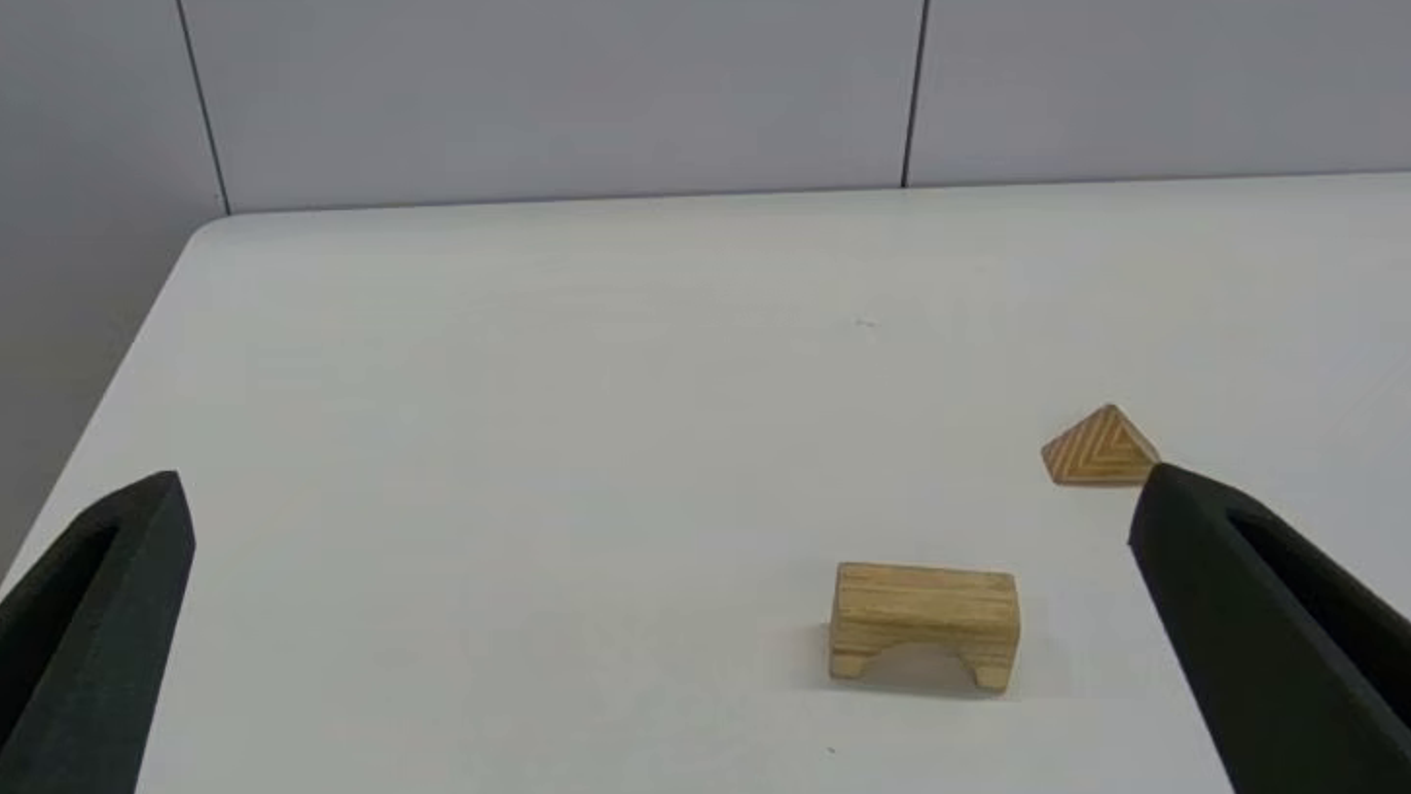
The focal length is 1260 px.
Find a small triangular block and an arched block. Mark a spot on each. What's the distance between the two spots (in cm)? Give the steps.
Small triangular block: pixel (1098, 446), depth ≈ 50.9 cm
Arched block: pixel (925, 621), depth ≈ 41.4 cm
Offset in the image plane ≈ 11.7 cm
Depth offset = 50.9 - 41.4 = 9.5 cm
Total distance = √(offset in the image plane² + depth offset²) = √(11.7² + 9.5²) = 15.1 cm
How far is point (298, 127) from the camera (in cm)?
71.0
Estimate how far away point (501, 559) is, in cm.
49.1
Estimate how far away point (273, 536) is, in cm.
50.8
